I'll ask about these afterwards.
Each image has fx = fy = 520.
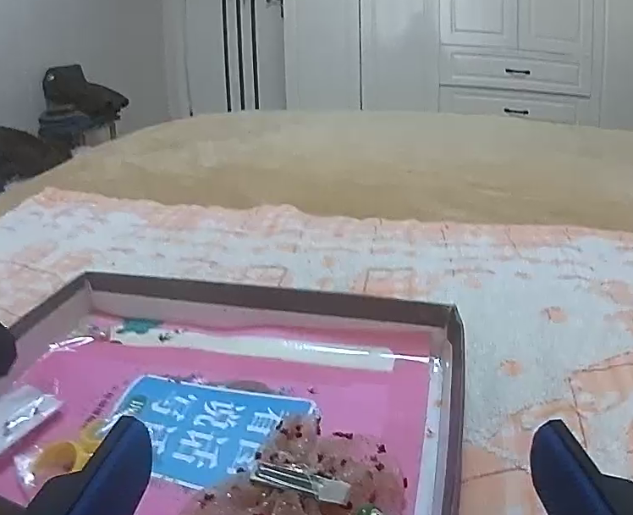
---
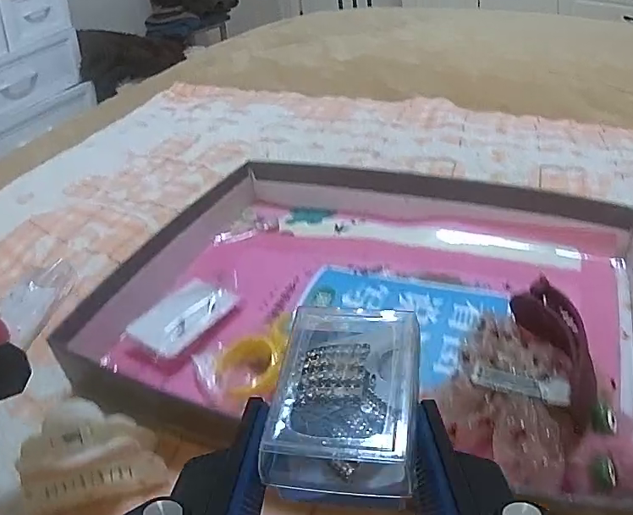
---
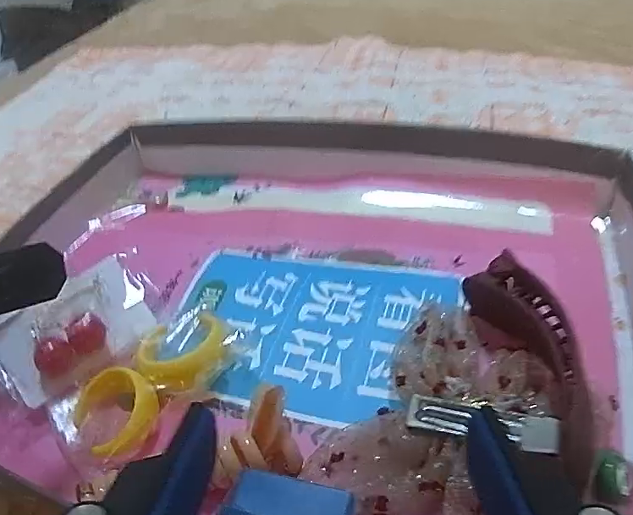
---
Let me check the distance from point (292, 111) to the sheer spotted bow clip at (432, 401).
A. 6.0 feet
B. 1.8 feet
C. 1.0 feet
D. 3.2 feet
C
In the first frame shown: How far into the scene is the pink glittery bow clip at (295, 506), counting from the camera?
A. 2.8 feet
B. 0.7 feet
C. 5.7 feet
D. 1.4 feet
B
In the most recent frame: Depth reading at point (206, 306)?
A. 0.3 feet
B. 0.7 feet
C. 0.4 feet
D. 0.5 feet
B
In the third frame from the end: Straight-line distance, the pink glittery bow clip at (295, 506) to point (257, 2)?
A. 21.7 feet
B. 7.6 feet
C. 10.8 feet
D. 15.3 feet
C
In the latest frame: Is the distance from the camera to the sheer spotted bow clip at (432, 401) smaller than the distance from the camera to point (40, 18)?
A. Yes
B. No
A
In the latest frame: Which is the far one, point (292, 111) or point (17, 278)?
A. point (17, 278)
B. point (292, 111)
B
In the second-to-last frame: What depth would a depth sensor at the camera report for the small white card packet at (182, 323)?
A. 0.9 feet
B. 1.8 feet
A
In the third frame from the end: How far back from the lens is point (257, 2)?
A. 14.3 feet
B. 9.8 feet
B
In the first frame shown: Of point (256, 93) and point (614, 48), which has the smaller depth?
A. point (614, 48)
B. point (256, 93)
A
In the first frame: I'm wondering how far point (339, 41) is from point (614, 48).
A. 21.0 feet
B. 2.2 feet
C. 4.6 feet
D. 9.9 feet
C
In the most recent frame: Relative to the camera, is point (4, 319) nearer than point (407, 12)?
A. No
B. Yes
B
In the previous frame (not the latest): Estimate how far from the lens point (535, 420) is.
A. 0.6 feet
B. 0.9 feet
A
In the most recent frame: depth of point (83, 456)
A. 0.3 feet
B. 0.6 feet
B
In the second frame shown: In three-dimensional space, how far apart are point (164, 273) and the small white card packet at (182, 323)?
0.2 feet.
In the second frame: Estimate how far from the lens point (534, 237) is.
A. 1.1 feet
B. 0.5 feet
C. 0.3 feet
A
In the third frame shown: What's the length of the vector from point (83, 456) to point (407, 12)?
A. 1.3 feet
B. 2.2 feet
B
